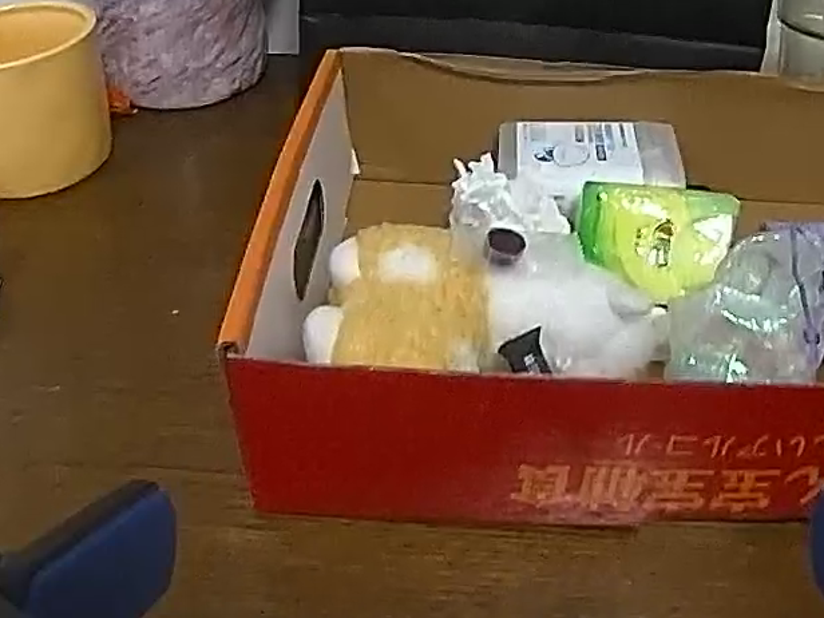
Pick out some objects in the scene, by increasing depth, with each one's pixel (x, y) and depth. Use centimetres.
1. plush toy: [403, 296], 33.1 cm
2. crumpled white tissue: [484, 199], 38.6 cm
3. green snack packet: [668, 242], 40.9 cm

